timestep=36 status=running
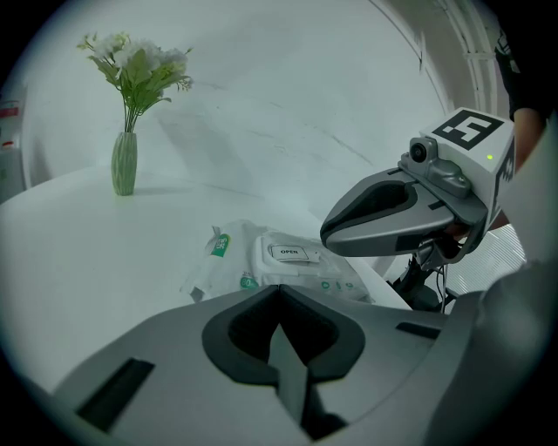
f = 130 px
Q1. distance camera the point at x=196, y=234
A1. 0.192 meters

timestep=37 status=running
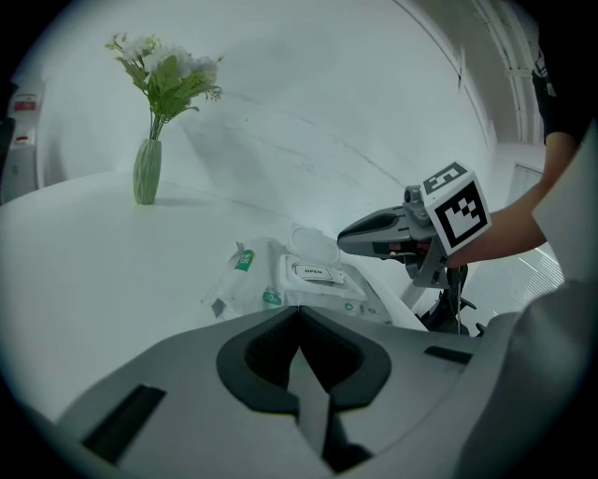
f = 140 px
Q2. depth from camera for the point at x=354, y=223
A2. 0.225 meters

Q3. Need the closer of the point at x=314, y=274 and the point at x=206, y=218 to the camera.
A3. the point at x=314, y=274

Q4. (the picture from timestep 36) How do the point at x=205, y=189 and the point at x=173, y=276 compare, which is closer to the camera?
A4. the point at x=173, y=276

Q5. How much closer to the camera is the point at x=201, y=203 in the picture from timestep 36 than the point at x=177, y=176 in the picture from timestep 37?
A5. 0.079 meters

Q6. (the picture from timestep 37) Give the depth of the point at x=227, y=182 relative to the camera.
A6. 0.432 meters

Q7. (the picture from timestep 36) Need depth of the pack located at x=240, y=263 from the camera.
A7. 0.108 meters

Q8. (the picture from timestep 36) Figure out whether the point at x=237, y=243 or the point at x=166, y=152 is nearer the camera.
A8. the point at x=237, y=243

